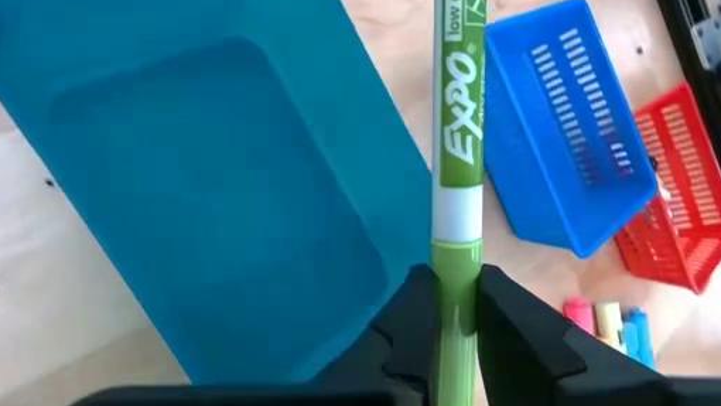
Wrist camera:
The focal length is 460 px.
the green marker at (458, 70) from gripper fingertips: 1.9 in
